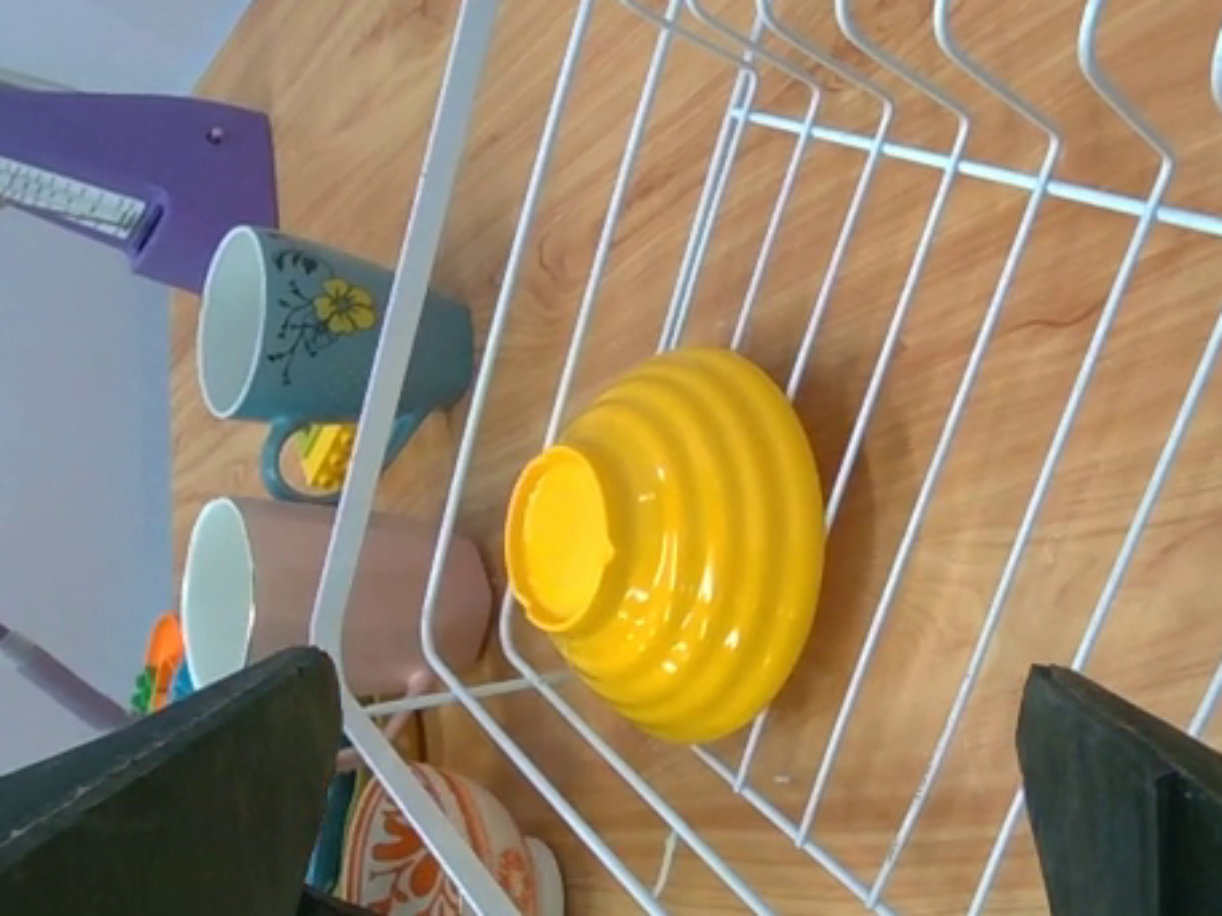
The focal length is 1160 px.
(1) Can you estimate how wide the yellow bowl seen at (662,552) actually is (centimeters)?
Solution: ~9.6 centimeters.
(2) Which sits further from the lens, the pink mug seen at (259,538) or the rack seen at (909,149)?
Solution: The pink mug.
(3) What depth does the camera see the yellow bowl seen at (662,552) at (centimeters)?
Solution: ~32.4 centimeters.
